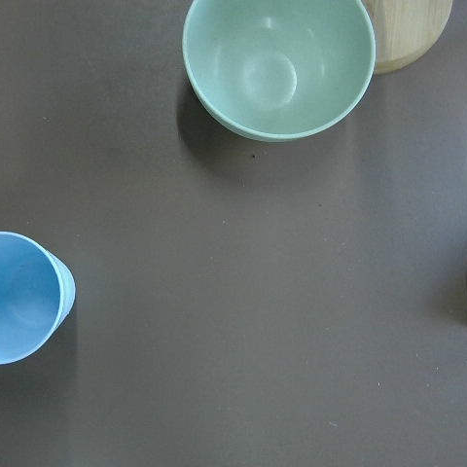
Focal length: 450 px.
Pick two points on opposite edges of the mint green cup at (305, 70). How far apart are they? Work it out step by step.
Real size ≈ 12.9 cm
Endpoints: (186, 70), (372, 70)
Size in the image = 372 - 186 = 186 px
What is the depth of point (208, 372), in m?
0.344
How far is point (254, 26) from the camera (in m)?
0.353
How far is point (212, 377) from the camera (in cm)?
34.3
